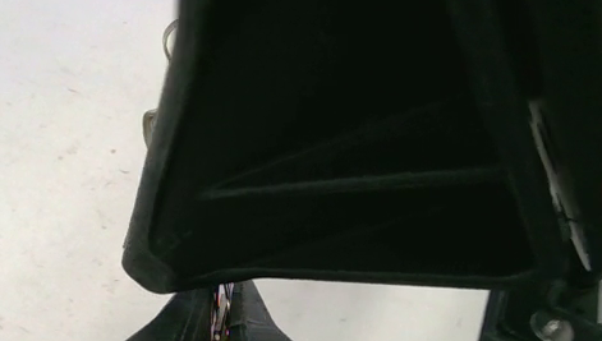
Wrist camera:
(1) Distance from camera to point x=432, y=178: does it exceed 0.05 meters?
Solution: yes
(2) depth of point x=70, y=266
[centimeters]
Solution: 38.5 centimeters
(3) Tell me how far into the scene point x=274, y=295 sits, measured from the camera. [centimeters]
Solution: 40.1 centimeters
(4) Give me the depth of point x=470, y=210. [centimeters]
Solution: 8.5 centimeters
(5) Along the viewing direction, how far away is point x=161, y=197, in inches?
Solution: 3.4 inches
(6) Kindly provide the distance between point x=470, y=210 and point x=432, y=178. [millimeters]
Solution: 13 millimeters
